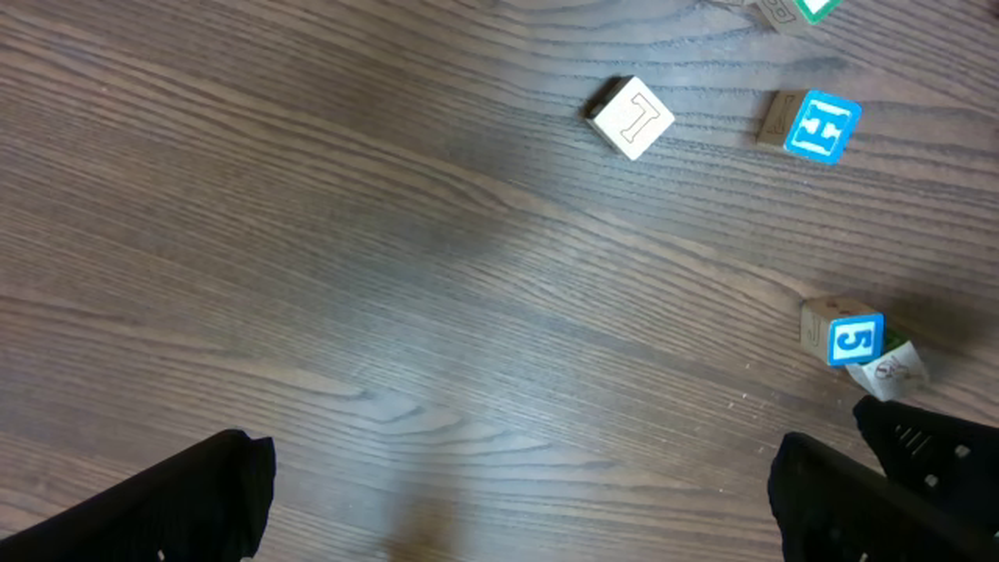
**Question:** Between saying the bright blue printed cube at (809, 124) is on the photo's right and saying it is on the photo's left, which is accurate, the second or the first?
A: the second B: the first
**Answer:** B

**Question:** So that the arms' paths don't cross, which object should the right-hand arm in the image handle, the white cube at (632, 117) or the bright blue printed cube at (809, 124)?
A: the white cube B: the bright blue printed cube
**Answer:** B

